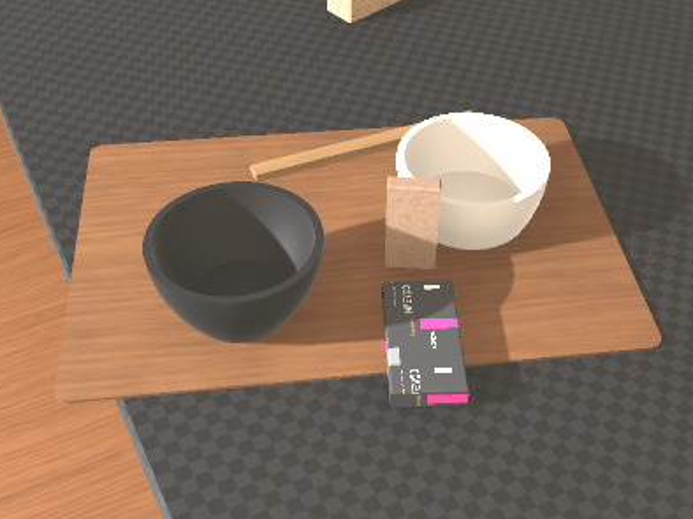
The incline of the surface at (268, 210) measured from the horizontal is 78°.
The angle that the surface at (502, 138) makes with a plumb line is 6°.
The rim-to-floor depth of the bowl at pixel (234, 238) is 1.7 in.
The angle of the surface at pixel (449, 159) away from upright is 17°.
